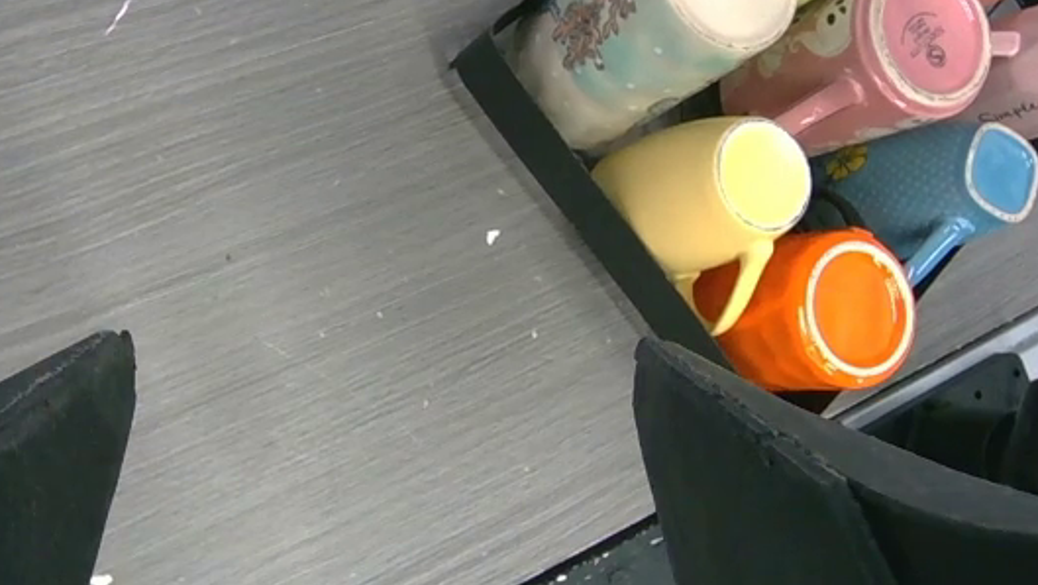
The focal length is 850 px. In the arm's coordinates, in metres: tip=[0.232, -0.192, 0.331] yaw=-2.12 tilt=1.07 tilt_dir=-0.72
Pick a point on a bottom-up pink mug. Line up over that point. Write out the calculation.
Bottom-up pink mug: at (872, 69)
Spot straight below the gripper: (213, 380)
Error right in the image ≈ 0.303 m
Error up in the image ≈ 0.153 m
Image right, in the arm's axes = (cos(yaw), sin(yaw)) = (cos(-2.12), sin(-2.12)) = (-0.522, -0.853)
Image up, in the arm's axes = (-sin(yaw), cos(yaw)) = (0.853, -0.522)
Move = error right × image right + error up × image up = 0.303 × (-0.522, -0.853) + 0.153 × (0.853, -0.522) = (-0.028, -0.338) m
New position = tip + move = (0.232, -0.192) + (-0.028, -0.338) = (0.204, -0.530) m
Distance to move = √((-0.028)² + (-0.338)²) = 0.339 m
Already lined up (within 0.02 m)? 0.339 ≥ 0.02, so no
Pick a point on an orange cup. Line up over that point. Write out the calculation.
Orange cup: at (821, 334)
Spot straight below the gripper: (213, 380)
Error right in the image ≈ 0.290 m
Error up in the image ≈ 0.023 m
Image right, in the arm's axes = (cos(yaw), sin(yaw)) = (cos(-2.12), sin(-2.12)) = (-0.522, -0.853)
Image up, in the arm's axes = (-sin(yaw), cos(yaw)) = (0.853, -0.522)
Move = error right × image right + error up × image up = 0.290 × (-0.522, -0.853) + 0.023 × (0.853, -0.522) = (-0.132, -0.259) m
New position = tip + move = (0.232, -0.192) + (-0.132, -0.259) = (0.100, -0.451) m
Distance to move = √((-0.132)² + (-0.259)²) = 0.291 m
Already lined up (within 0.02 m)? 0.291 ≥ 0.02, so no
